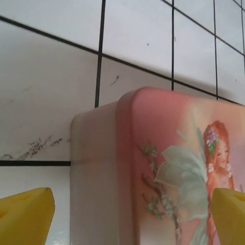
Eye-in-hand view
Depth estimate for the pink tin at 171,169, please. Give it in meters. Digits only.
0.105
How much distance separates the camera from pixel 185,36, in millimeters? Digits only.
267
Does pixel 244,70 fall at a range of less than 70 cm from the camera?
Yes.
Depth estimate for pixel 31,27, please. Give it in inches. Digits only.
6.1
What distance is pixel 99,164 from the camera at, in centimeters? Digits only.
12.0
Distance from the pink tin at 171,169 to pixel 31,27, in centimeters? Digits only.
14.5
